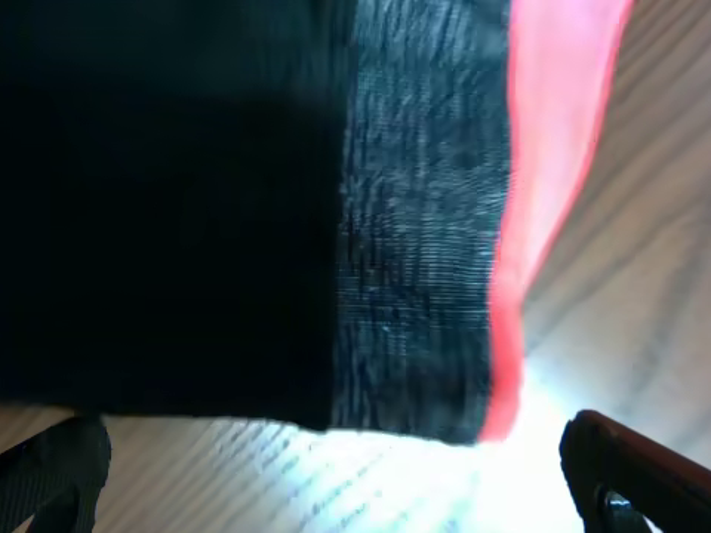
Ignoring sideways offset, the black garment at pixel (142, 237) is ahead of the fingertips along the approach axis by 3.5 cm.
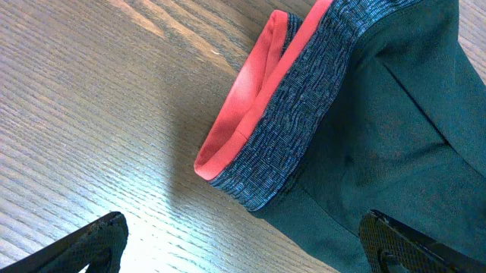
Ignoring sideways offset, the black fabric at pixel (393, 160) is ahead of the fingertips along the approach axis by 7.9 cm.
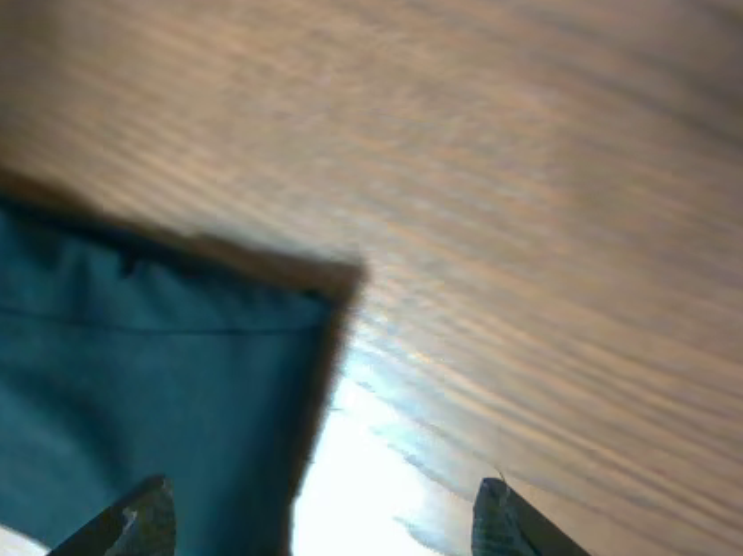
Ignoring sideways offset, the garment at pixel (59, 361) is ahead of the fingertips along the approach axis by 14.5 cm.
